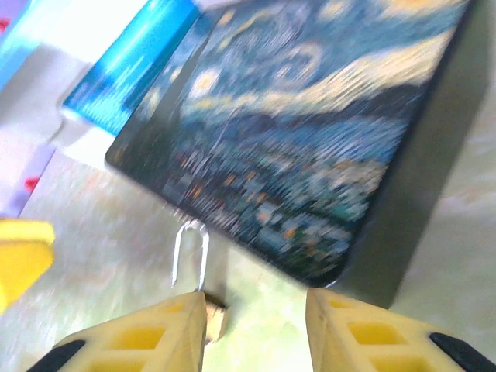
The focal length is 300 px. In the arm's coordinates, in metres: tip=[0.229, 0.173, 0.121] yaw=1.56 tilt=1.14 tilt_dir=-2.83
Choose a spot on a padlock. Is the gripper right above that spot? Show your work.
Padlock: at (218, 311)
Spot straight below the gripper: (292, 317)
Gap right in the picture ≈ -0.091 m
Gap up in the picture ≈ 0.025 m
Picture right, in the arm's axes = (cos(yaw), sin(yaw)) = (cos(1.56), sin(1.56)) = (0.011, 1.000)
Picture up, in the arm's axes = (-sin(yaw), cos(yaw)) = (-1.000, 0.011)
Move = gap right × picture right + gap up × picture up = -0.091 × (0.011, 1.000) + 0.025 × (-1.000, 0.011) = (-0.026, -0.091) m
Target = tip + move = (0.229, 0.173) + (-0.026, -0.091) = (0.203, 0.082) m
Length of the move = √((-0.026)² + (-0.091)²) = 0.095 m
Lined up (within 0.02 m)? 0.095 ≥ 0.02, so no
